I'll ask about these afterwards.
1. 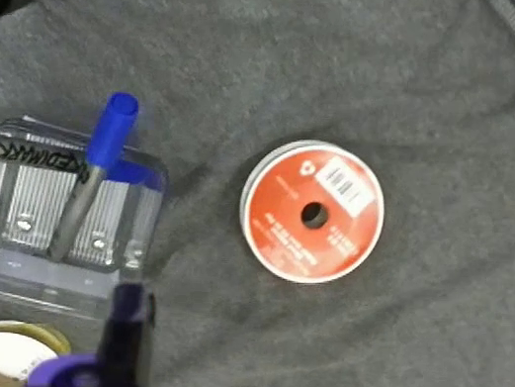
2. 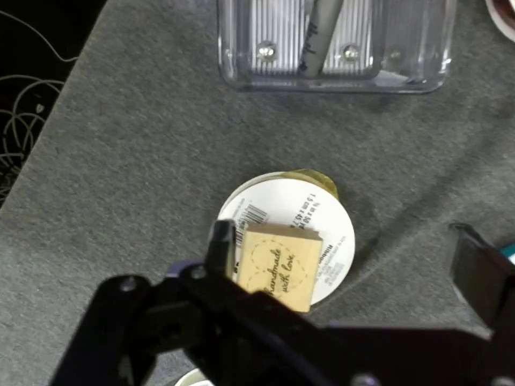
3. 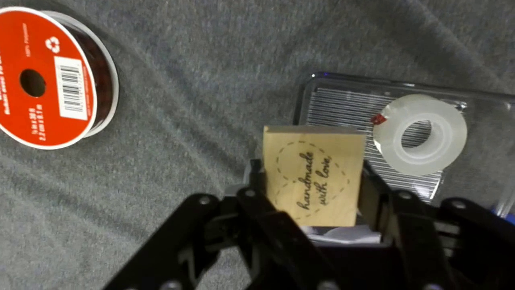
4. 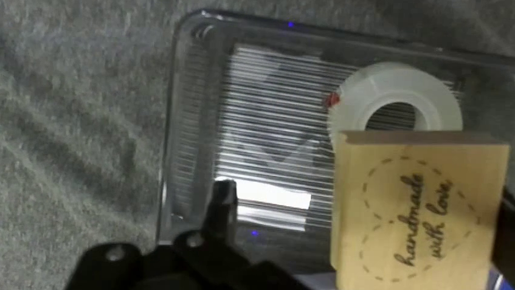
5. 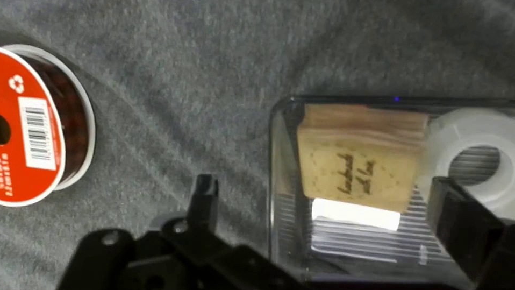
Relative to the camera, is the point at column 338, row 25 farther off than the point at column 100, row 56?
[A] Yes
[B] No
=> [B]
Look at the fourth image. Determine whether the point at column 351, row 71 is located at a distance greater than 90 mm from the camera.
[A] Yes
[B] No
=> [A]
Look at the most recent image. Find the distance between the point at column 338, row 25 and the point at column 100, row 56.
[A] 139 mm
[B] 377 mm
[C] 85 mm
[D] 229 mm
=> [A]
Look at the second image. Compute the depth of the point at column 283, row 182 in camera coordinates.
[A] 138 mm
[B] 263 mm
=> [B]
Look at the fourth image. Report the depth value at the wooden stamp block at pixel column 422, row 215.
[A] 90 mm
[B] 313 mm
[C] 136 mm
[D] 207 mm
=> [C]
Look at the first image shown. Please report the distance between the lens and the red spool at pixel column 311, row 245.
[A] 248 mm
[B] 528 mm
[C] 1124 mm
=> [B]
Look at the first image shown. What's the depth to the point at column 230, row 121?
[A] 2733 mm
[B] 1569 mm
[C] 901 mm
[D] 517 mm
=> [D]
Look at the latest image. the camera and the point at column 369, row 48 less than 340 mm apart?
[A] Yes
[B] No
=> [A]
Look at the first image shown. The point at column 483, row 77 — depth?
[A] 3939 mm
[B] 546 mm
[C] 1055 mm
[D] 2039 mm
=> [B]
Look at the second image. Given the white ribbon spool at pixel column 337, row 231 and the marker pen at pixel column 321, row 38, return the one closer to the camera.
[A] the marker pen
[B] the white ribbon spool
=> [A]
